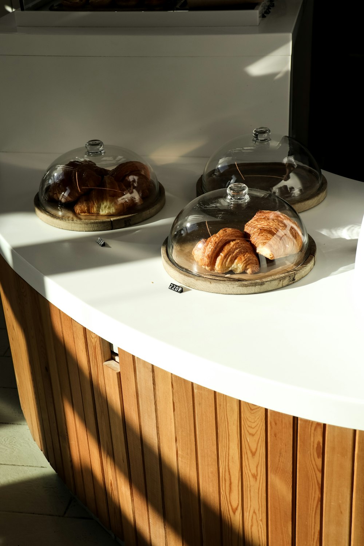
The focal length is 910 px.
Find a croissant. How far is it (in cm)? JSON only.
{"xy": [108, 199], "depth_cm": 206.6}
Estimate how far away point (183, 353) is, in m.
1.630
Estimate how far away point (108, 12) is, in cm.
245.3
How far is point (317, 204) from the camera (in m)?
2.127
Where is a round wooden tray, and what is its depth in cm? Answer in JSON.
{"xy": [239, 283], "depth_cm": 176.6}
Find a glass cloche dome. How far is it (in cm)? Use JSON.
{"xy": [238, 242], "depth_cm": 178.0}
